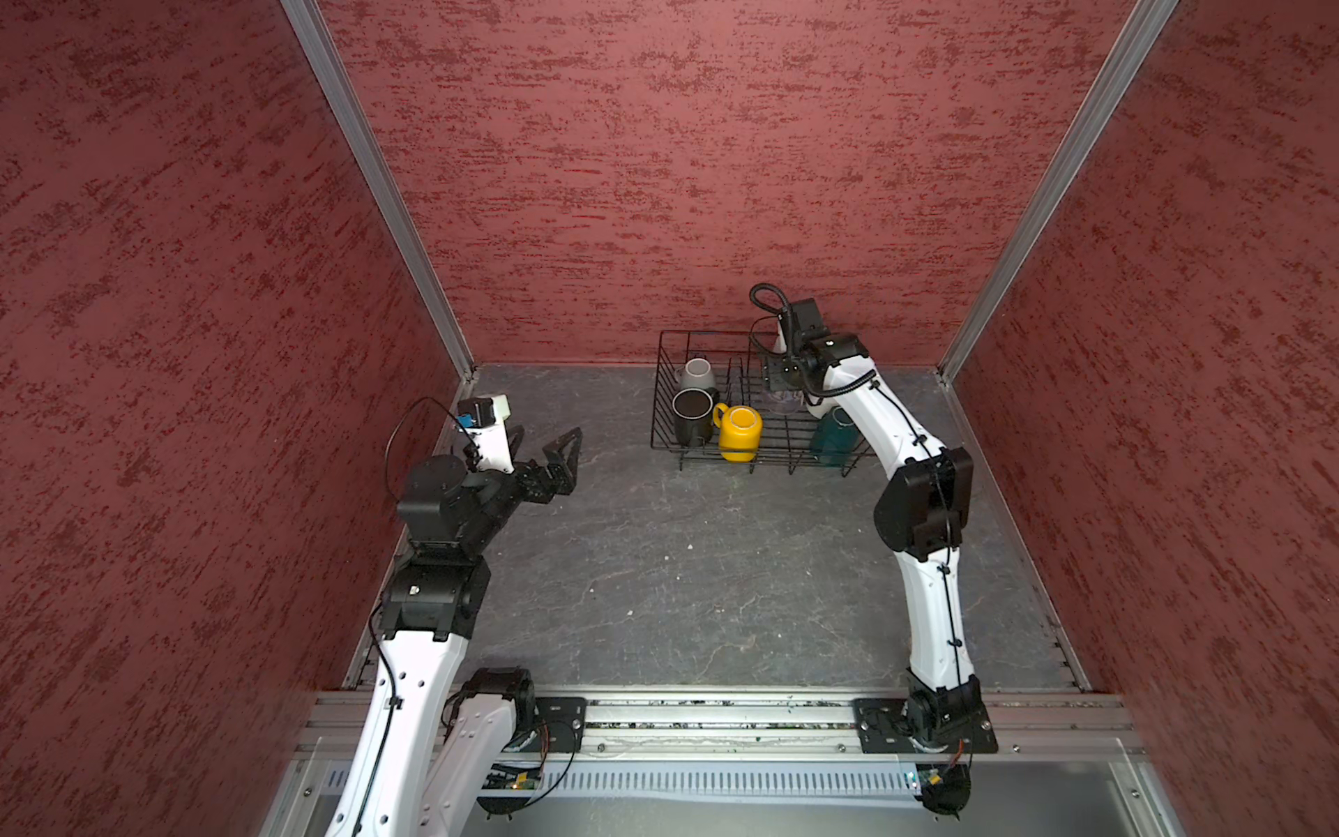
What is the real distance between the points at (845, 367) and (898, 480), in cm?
17.4
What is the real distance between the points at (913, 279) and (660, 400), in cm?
60.2
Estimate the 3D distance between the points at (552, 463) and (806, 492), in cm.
59.5
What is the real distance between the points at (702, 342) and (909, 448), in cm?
69.3
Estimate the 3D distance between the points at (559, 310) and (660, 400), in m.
0.326
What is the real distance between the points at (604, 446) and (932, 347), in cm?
82.6
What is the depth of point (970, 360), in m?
1.211
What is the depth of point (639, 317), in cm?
116.0
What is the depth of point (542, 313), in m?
1.154
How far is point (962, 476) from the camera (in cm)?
58.8
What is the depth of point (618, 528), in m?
0.965
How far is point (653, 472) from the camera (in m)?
1.053
